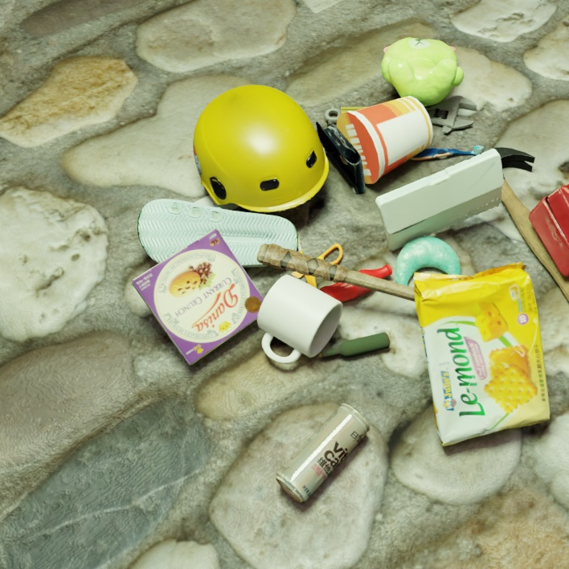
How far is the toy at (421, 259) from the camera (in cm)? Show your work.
Endpoints: (392, 273), (459, 259)
Real size: about 10.7 cm
Apparent size = sqrt((459 - 392)^2 + (273 - 259)^2) = 68 px
Focal length: about 740 px
Depth = focal length * real size / apparent size = 740 * 10.7 / 68 = 116.4 cm
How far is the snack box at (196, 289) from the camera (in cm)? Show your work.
Endpoints: (174, 254), (231, 338)
Real size: about 14.8 cm
Apparent size = sqrt((231 - 174)^2 + (338 - 254)^2) = 102 px
Depth = focal length * real size / apparent size = 740 * 14.8 / 102 = 107.4 cm
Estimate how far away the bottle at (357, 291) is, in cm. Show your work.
Endpoints: (328, 294), (391, 268)
Real size: about 10.5 cm
Apparent size = sqrt((391 - 328)^2 + (294 - 268)^2) = 68 px
Depth = focal length * real size / apparent size = 740 * 10.5 / 68 = 114.3 cm
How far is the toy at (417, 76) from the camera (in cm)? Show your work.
Endpoints: (381, 71), (463, 71)
Real size: about 14.5 cm
Apparent size = 463 - 381 = 82 px
Depth = focal length * real size / apparent size = 740 * 14.5 / 82 = 130.9 cm
